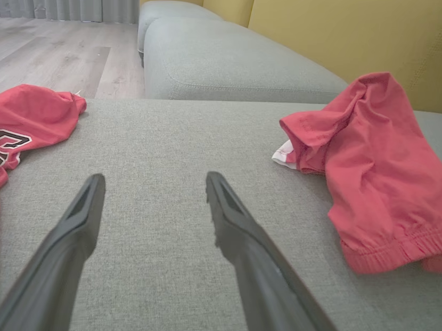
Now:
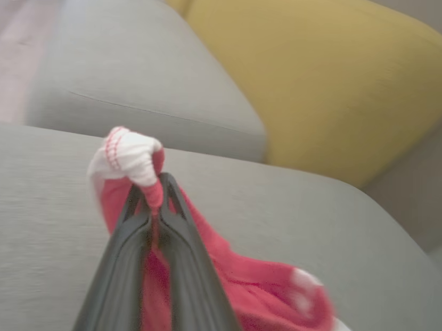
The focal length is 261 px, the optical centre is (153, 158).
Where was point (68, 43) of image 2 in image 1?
[172, 58]
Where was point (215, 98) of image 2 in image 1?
[300, 71]
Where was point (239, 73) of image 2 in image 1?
[315, 54]
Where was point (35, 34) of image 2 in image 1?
[123, 74]
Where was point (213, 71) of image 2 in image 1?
[290, 55]
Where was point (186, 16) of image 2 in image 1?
[247, 24]
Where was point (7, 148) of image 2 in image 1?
[179, 102]
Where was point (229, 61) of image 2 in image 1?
[302, 48]
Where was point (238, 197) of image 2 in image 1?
hidden
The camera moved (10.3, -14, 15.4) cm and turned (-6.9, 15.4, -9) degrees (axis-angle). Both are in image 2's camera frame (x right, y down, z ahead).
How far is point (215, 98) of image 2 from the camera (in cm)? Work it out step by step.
Same point in image 1: (300, 71)
Lens distortion: small
Without the rotation = (300, 71) rotated by (6.9, -15.4, 9) degrees = (235, 64)
Parallax in y = 64 - 98 = -34 px
Pixels from centre = 64 - 158 = -94 px
Depth = (focal length × move down - pixels from centre × move ahead) / parallax = (261 × (-14) - (-94) × 15.4) / (-34) = (-3654 - (-1447.6)) / (-34) = -2206.4 / (-34) = 64.9 cm
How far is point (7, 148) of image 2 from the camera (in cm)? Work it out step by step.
Same point in image 1: (179, 102)
Lens distortion: small
Without the rotation = (179, 102) rotated by (6.9, -15.4, 9) degrees = (120, 67)
Parallax in x = 120 - 7 = 113 px
Pixels from centre = 120 - 153 = -33 px
Depth = (focal length × move right - pixels from centre × move ahead) / parallax = (261 × 10.3 - (-33) × 15.4) / 113 = (2688.3 - (-508.2)) / 113 = 3196.5 / 113 = 28.3 cm
